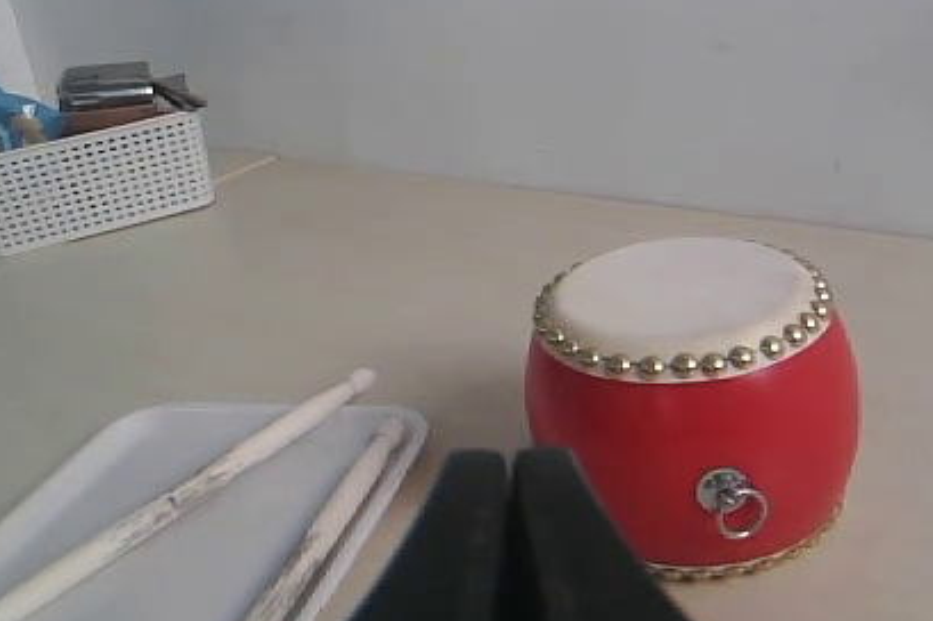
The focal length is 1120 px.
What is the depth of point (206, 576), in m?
0.503
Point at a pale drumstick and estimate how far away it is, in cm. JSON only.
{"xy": [158, 514], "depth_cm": 53.7}
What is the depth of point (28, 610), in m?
0.491
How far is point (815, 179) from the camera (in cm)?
75.2
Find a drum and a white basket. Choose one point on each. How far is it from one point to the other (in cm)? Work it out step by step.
Drum: pixel (690, 368), depth ≈ 41.1 cm
White basket: pixel (126, 174), depth ≈ 99.9 cm
Gap in the image plane ≈ 40.9 cm
Depth gap = 99.9 − 41.1 = 58.8 cm
Straight-line distance = √(gap in the image plane² + depth gap²) = √(40.9² + 58.8²) = 71.6 cm
